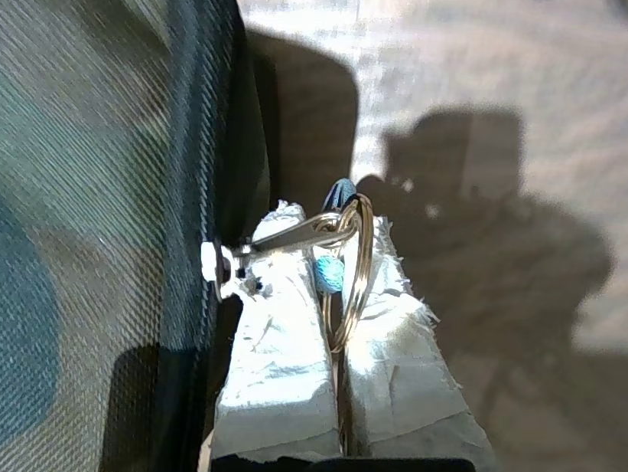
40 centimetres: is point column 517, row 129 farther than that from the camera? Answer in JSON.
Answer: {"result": false}
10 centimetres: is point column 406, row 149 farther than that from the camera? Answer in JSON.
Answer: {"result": true}
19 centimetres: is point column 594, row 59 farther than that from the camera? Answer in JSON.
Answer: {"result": true}
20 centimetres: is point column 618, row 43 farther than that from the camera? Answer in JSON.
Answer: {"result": true}
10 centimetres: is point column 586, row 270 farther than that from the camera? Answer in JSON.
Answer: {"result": true}
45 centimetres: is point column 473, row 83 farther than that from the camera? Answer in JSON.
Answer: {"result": false}
